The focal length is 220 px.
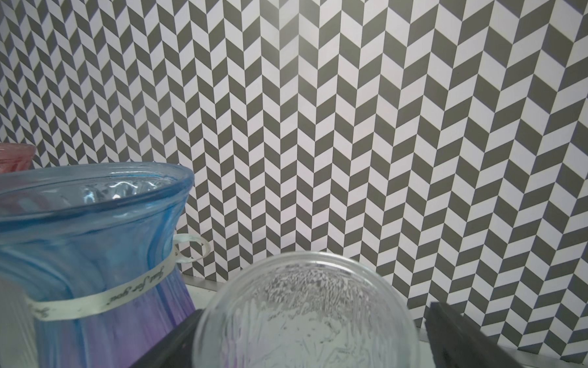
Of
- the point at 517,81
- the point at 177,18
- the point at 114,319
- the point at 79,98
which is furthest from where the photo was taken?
the point at 79,98

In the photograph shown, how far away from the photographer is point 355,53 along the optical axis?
27.7 cm

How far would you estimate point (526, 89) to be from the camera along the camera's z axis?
242mm

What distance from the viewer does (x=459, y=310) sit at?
0.310 meters

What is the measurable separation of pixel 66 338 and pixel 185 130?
300 mm

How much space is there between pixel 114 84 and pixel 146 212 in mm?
387

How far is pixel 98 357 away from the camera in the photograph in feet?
0.349

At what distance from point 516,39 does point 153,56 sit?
46.5cm

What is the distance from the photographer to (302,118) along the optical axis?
31.0 centimetres

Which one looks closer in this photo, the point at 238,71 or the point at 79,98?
the point at 238,71

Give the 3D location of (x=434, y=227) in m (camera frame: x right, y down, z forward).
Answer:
(0.194, 0.056, 0.297)

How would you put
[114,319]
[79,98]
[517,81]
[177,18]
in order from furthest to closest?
[79,98]
[177,18]
[517,81]
[114,319]

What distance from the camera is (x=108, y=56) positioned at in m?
0.360

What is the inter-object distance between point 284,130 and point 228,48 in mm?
129

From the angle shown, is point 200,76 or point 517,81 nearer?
point 517,81

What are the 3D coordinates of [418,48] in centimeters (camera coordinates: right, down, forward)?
(14.6, -14.8, 25.9)

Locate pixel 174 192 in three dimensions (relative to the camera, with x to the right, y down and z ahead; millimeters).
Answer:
(-59, 4, 109)

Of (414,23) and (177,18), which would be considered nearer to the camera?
(414,23)

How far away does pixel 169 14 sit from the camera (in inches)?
12.59

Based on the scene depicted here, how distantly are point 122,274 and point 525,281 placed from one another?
43.9 centimetres

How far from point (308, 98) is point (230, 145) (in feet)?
0.446

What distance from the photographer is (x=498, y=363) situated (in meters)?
0.057

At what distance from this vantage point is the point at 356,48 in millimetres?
275
